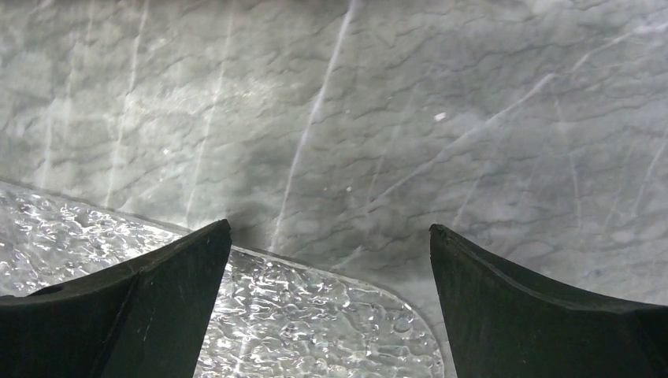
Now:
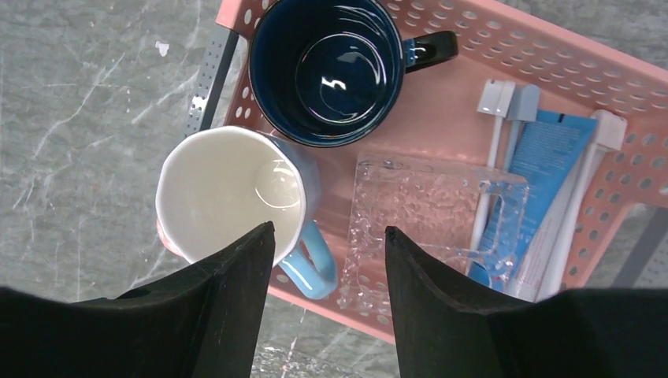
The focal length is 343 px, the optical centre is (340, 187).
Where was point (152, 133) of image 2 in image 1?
out of view
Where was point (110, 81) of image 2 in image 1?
out of view
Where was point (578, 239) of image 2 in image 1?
out of view
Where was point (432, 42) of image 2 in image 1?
out of view
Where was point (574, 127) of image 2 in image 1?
out of view
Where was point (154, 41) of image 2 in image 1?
out of view
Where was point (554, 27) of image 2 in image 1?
out of view
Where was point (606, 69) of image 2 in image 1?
out of view
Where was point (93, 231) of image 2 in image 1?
out of view
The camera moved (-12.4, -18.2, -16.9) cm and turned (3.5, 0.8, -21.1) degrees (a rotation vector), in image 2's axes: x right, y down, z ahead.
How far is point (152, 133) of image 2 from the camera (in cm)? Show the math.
In image 1: out of view, so can't triangulate
Estimated depth ≈ 29.6 cm
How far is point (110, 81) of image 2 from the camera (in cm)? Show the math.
In image 1: out of view, so can't triangulate
Estimated depth ≈ 29.0 cm
